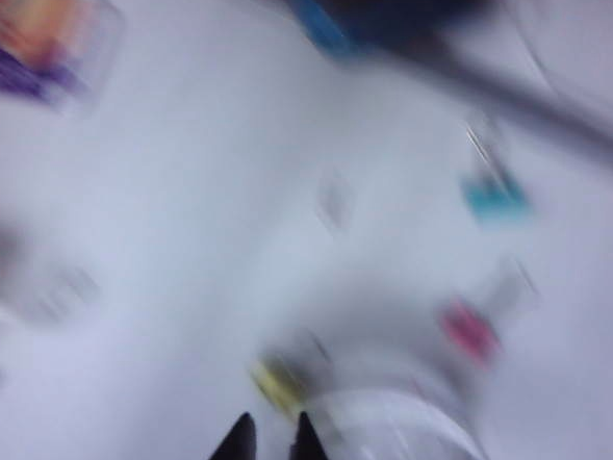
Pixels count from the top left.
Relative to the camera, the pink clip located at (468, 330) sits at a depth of 22 cm.
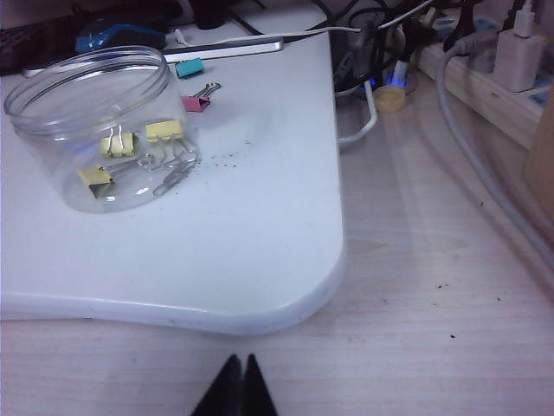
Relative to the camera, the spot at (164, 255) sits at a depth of 22 cm.
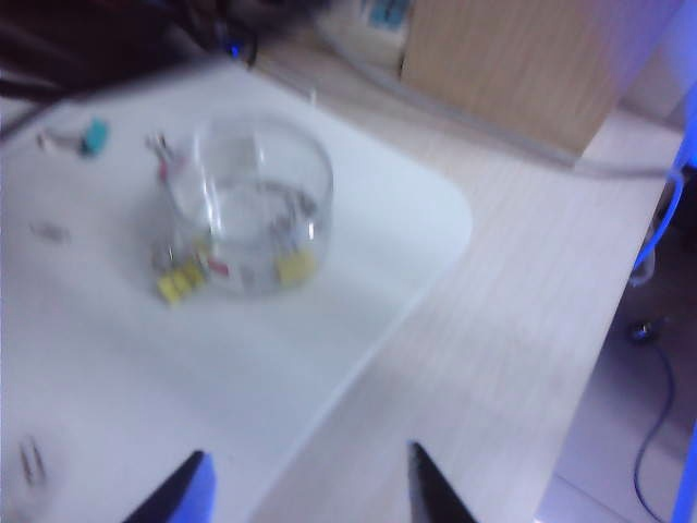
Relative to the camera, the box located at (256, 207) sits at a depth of 36 cm.
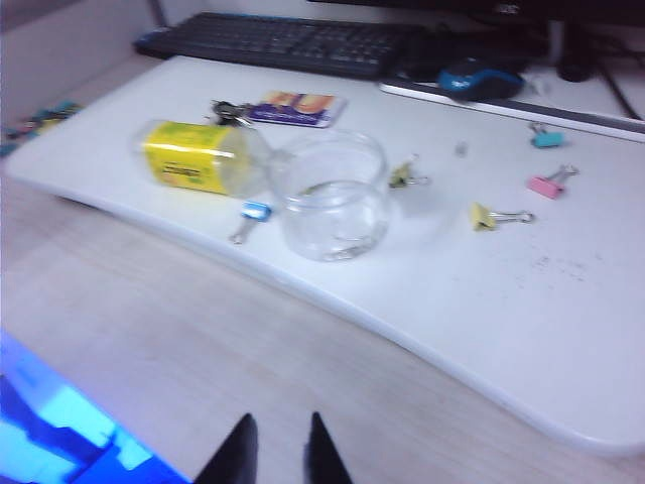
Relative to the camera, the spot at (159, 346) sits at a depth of 41 cm.
